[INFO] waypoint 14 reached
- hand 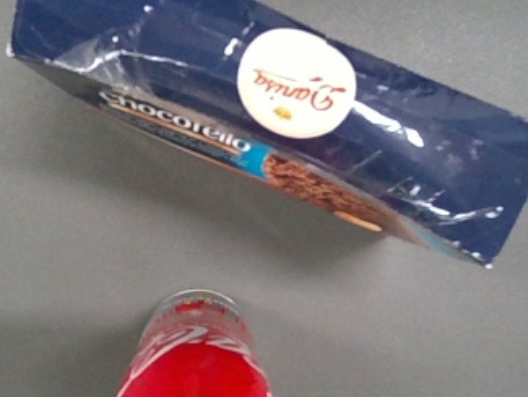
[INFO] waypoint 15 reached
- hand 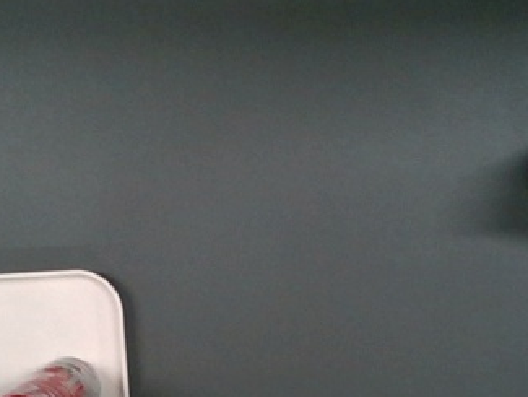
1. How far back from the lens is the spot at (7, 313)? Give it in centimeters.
47.2 centimetres
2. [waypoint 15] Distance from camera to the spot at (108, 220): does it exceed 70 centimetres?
no
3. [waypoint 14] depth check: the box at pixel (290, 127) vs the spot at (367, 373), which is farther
the spot at (367, 373)
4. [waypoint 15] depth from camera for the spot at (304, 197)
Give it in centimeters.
48.2 centimetres
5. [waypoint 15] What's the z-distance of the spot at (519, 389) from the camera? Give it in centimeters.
48.1 centimetres
